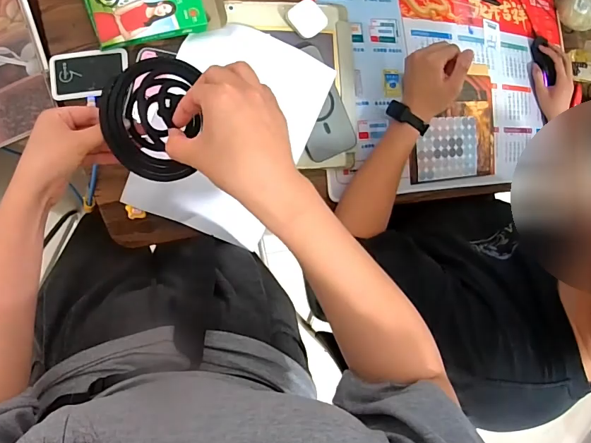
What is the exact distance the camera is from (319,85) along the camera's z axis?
0.595 metres

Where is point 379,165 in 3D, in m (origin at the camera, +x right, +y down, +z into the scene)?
(0.125, -0.083, 0.622)

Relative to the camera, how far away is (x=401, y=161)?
62.7cm

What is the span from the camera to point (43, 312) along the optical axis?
425 millimetres

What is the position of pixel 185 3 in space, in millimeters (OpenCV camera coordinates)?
(-117, -287, 498)

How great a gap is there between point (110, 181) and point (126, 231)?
0.078 meters

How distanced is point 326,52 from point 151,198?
32.9 centimetres

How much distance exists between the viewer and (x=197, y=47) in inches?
20.47

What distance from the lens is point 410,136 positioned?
61.3 centimetres

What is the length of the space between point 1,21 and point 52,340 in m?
0.522

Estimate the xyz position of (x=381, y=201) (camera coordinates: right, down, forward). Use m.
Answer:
(0.128, -0.033, 0.632)

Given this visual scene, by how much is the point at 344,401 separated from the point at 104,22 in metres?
0.505

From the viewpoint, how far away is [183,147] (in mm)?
321

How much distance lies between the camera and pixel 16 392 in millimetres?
289

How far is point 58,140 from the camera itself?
0.325m

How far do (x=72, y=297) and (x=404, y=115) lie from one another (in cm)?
50.8

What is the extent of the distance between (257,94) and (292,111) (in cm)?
29.1

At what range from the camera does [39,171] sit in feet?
1.026
